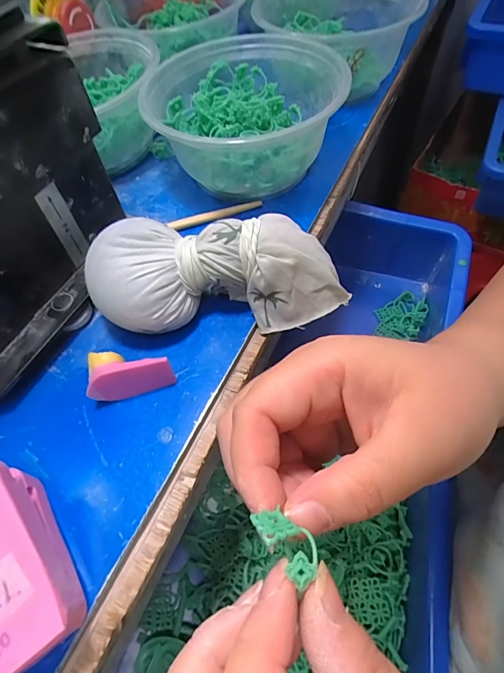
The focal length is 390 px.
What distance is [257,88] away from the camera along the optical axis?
298 millimetres

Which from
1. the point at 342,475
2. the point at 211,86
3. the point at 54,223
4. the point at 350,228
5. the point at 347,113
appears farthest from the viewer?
the point at 350,228

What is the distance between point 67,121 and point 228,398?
16.2cm

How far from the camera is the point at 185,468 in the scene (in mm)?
191

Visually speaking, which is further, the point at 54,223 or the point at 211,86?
the point at 211,86

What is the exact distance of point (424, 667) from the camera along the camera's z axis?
0.228 metres

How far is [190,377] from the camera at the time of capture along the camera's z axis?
8.34 inches

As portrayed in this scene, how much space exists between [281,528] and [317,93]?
0.952ft

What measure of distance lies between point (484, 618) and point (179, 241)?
0.257 m

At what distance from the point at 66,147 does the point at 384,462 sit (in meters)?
0.208

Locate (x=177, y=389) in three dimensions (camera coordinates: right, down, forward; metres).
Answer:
(-0.040, 0.028, 0.209)

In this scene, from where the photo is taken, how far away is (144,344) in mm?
224

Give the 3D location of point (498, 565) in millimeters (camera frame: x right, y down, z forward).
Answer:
(128, 119, 203)

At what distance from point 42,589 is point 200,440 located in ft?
0.277

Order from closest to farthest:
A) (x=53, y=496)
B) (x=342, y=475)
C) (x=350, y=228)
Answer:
(x=342, y=475) < (x=53, y=496) < (x=350, y=228)

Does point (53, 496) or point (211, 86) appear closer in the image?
point (53, 496)

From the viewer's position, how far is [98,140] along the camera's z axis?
282 mm

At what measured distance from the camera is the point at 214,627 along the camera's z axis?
0.109 m

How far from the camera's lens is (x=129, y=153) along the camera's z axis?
0.304 meters

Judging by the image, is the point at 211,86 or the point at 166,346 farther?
the point at 211,86

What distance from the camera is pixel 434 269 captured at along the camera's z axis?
0.380 meters

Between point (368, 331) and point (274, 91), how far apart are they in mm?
222

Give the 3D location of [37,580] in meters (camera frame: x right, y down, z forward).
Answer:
(-0.076, 0.086, 0.138)
